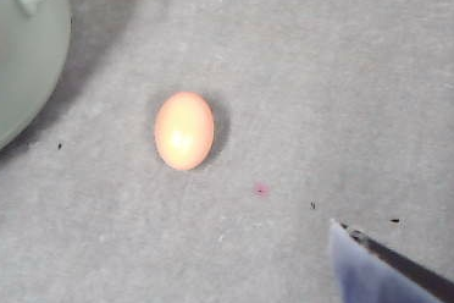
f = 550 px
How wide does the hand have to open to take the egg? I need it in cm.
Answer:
4.1
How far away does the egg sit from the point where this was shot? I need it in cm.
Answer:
38.4
